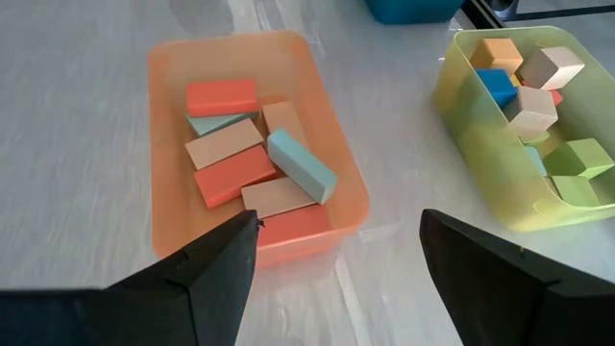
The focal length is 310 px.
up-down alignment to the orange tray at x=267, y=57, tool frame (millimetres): 55 up
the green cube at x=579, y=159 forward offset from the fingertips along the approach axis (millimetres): 160
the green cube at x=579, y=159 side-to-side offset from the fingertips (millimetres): 225 to the right
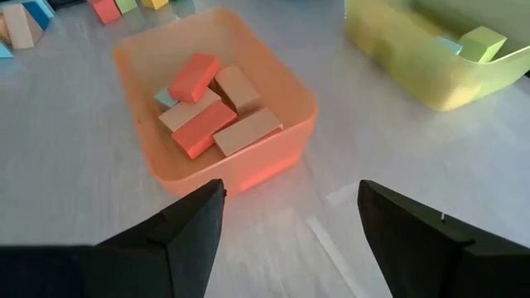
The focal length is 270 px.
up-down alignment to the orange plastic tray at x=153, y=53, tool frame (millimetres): 50 up
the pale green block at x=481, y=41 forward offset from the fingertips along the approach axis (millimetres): 206
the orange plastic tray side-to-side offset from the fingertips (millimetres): 127 to the left
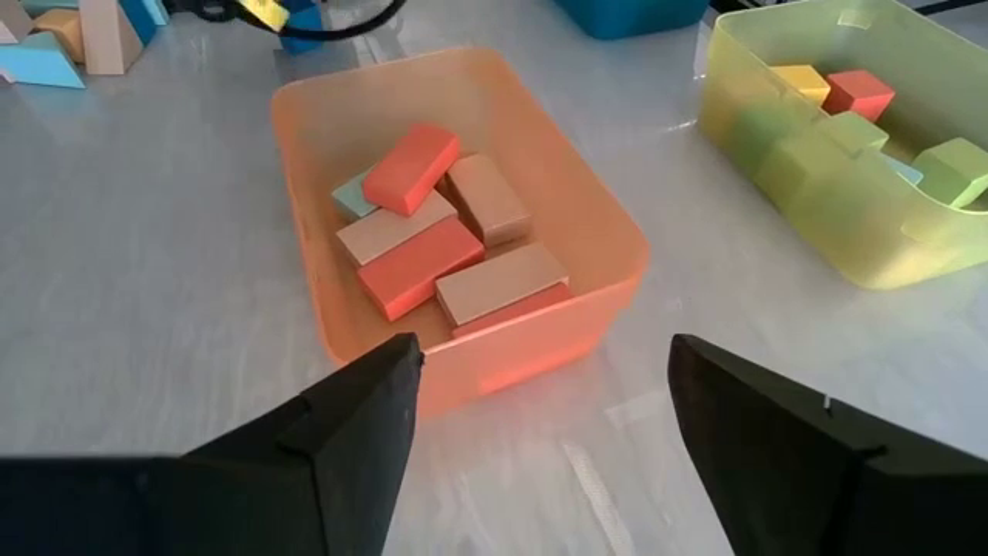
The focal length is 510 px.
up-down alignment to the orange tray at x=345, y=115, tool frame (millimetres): 42 up
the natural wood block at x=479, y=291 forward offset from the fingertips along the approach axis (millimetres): 129
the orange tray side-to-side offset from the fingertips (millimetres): 95 to the left
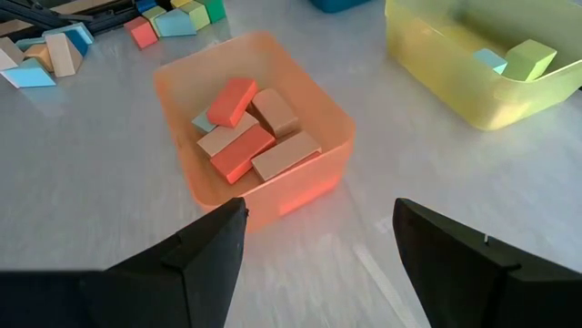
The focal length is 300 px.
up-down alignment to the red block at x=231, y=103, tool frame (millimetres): 7 up
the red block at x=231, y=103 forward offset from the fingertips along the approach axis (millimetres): 207
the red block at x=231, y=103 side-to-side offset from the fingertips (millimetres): 72 to the left
